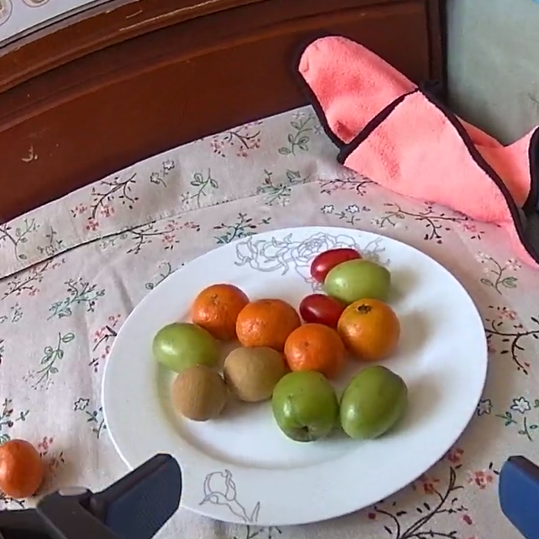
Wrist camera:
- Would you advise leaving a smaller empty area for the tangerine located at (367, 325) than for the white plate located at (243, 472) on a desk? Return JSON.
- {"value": "yes"}
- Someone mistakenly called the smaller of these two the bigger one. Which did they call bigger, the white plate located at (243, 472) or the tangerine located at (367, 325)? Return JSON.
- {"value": "the tangerine"}
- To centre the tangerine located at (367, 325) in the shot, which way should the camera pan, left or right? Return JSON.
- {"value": "right"}
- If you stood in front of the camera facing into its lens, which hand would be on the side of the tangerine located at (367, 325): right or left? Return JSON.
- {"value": "left"}
